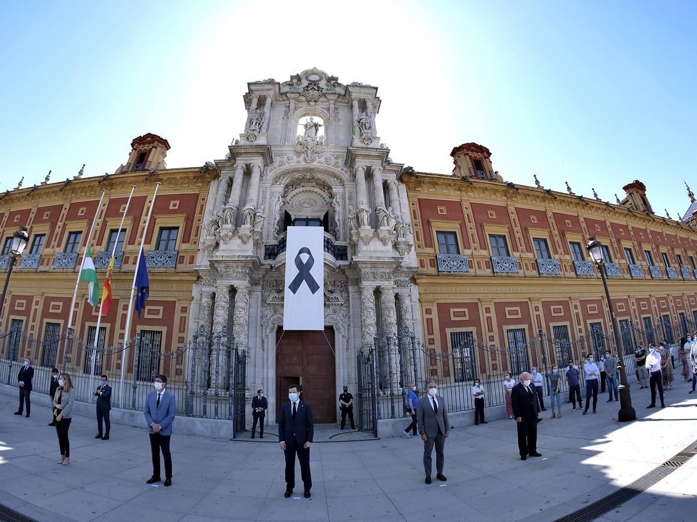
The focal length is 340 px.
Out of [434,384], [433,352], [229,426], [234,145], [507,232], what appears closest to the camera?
[434,384]

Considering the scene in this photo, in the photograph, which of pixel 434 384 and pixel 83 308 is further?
pixel 83 308

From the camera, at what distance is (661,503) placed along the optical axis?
424cm

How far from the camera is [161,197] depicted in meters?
17.3

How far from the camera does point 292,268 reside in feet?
40.4

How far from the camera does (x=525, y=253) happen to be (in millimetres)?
18207

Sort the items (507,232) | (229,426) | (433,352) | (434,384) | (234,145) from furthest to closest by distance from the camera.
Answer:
(507,232), (234,145), (433,352), (229,426), (434,384)

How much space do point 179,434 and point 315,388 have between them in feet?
16.5

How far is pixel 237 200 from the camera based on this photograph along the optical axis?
47.8ft

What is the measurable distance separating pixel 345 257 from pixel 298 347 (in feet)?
13.9

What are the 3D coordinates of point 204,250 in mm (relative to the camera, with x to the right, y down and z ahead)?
(-6395, -486, 14753)

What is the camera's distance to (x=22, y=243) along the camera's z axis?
10114 mm

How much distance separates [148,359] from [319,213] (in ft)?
32.5

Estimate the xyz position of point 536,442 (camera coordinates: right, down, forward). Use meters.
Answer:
(4.20, 4.07, 7.64)

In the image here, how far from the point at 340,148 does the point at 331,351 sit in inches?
376

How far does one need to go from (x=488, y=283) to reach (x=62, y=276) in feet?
70.2

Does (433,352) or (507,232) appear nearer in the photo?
(433,352)

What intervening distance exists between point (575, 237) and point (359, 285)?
1480 cm

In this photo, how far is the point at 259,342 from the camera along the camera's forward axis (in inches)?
527

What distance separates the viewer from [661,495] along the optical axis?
443cm

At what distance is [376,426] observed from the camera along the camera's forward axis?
33.7 ft

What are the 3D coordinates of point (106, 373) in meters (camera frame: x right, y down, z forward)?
(-10.51, 4.86, 14.32)
